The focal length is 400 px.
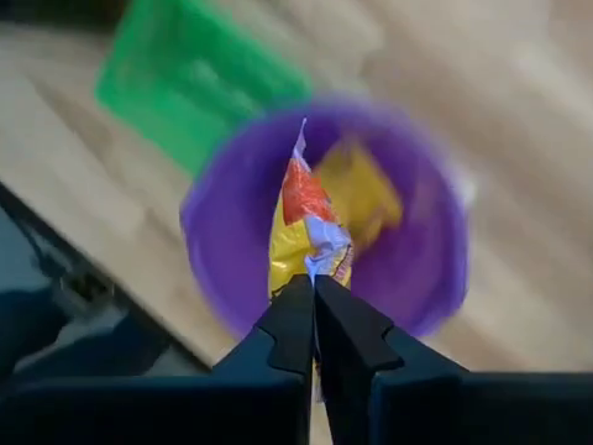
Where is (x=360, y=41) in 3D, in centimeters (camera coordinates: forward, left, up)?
(33.0, -5.2, 14.8)

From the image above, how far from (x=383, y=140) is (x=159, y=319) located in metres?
0.33

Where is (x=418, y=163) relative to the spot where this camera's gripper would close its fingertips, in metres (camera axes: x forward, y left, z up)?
(0.115, -0.061, 0.051)

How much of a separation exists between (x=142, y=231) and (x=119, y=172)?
0.07m

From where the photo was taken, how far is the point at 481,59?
31.7 cm

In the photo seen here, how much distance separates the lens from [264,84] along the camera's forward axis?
0.35 meters

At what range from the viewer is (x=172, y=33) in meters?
0.35

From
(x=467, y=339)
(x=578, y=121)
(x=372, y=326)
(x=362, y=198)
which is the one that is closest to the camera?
(x=372, y=326)

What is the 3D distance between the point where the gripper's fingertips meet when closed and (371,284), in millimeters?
171

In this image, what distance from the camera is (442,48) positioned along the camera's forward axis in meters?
0.32

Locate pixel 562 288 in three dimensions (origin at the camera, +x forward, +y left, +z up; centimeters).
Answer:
(35.0, -22.8, -5.7)

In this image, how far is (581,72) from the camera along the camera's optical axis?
0.31 m

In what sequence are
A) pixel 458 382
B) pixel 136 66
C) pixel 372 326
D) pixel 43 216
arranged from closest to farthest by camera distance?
1. pixel 458 382
2. pixel 372 326
3. pixel 136 66
4. pixel 43 216

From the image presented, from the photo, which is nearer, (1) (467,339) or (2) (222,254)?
(2) (222,254)

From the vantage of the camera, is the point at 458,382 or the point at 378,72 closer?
the point at 458,382

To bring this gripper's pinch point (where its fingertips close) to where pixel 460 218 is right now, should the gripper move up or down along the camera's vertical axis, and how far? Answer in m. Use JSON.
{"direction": "up", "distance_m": 0.021}

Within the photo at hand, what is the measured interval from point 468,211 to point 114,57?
0.32 meters

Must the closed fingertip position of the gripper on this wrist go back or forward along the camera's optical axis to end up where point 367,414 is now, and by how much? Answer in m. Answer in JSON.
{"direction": "back", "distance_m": 0.048}

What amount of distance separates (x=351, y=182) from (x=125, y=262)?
0.29 m

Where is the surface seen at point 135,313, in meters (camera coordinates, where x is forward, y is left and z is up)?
(0.440, 0.181, -0.102)

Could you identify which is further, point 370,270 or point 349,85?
point 349,85

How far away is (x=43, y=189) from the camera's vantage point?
427mm

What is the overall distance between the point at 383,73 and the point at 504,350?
27.1 centimetres

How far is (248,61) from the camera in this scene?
1.150 ft

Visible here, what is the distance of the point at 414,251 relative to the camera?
0.25m

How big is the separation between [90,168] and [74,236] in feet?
0.27

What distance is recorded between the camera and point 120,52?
12.58 inches
